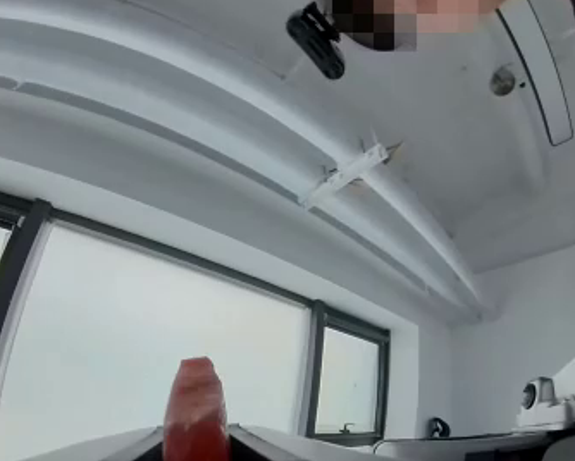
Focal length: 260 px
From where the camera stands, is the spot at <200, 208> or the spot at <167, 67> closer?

the spot at <167, 67>

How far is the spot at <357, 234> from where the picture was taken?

approx. 57.6 inches

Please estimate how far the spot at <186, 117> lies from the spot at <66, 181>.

approx. 19.5 inches

